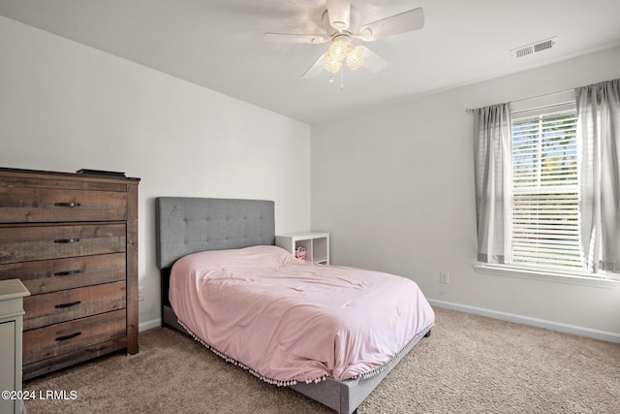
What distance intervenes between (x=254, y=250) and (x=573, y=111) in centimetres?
325

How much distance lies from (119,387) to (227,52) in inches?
98.9

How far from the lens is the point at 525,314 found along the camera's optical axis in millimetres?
2826

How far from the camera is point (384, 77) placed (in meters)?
2.89

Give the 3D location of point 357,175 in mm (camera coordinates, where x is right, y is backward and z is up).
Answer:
(647, -3996, 431)

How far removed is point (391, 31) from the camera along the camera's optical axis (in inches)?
71.7

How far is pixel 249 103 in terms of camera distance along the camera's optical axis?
363 centimetres

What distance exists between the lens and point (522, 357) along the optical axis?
2.21 m

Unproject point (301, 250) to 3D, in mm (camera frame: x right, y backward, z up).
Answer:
(-113, -4074, -600)

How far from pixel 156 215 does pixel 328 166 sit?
241 centimetres

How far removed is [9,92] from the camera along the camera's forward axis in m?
2.04

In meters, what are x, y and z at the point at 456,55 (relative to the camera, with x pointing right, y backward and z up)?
(1.24, -2.51, 1.28)

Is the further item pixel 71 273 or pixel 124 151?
pixel 124 151

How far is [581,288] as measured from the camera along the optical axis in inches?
101

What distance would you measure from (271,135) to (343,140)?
1.00 m

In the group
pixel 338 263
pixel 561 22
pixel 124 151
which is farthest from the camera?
pixel 338 263

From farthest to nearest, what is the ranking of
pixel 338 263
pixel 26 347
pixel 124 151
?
pixel 338 263 → pixel 124 151 → pixel 26 347

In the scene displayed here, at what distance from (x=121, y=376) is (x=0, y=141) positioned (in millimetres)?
1782

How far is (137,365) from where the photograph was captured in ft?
6.79

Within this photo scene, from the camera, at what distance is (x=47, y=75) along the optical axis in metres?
2.20

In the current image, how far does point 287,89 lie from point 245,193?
4.25ft

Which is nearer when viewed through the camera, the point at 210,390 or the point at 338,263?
the point at 210,390

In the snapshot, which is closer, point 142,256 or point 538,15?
point 538,15
